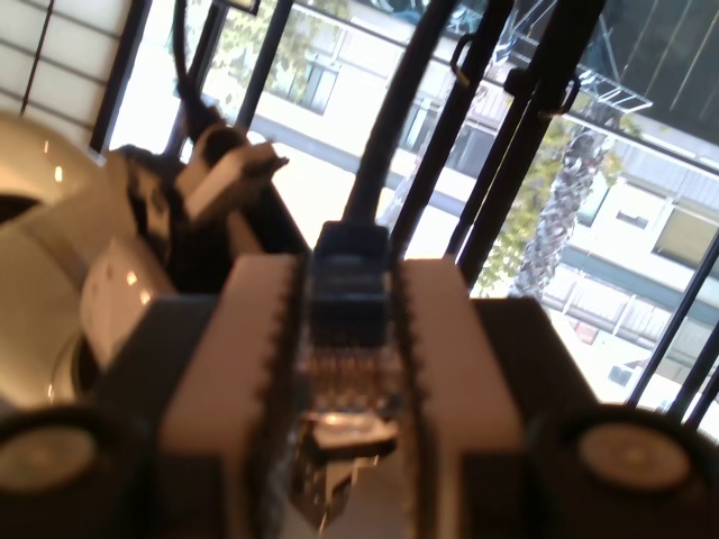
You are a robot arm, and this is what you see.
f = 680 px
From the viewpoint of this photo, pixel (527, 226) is 286.7 cm away.
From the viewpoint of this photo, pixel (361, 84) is 290.6 cm away.
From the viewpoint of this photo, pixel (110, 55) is 232.3 cm away.
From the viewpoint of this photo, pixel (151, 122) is 251.1 cm away.
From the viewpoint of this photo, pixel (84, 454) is 6.5 cm away.
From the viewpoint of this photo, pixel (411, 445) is 7.8 cm away.
